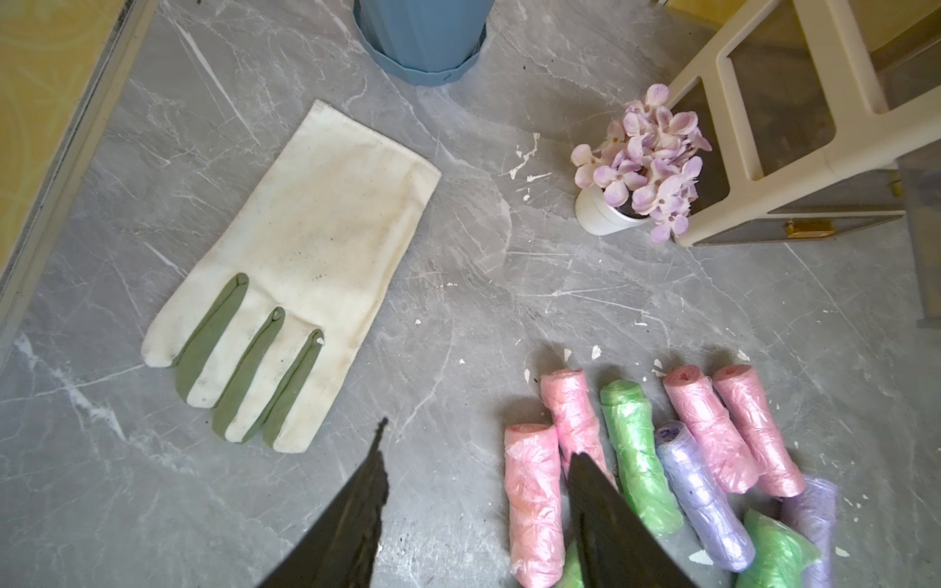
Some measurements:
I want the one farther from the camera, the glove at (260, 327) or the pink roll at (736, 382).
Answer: The pink roll lies farther out.
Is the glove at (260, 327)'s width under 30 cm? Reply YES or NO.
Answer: YES
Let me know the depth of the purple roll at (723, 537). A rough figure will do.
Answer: About 27 cm.
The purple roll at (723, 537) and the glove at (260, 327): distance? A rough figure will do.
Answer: ~40 cm
